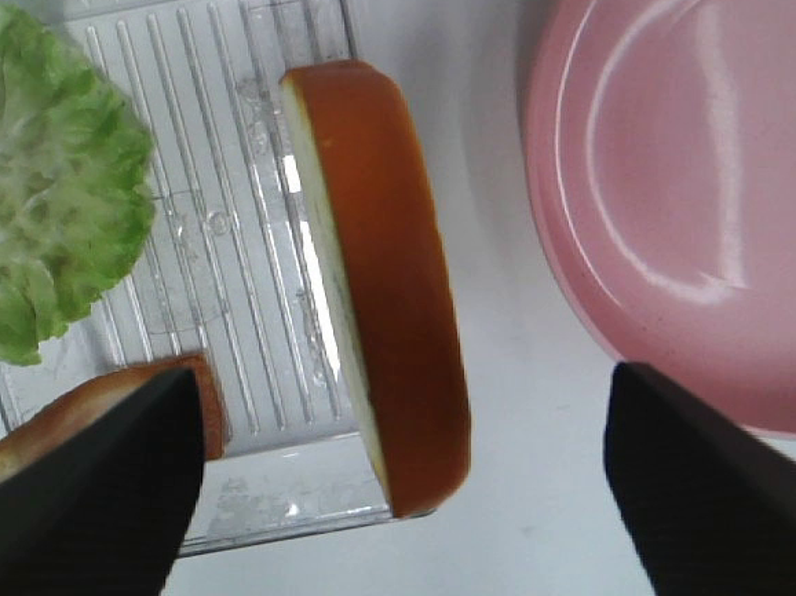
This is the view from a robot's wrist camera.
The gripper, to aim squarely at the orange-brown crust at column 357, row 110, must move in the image up.
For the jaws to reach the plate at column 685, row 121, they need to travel 10 centimeters to the right, 2 centimeters up and 14 centimeters forward.
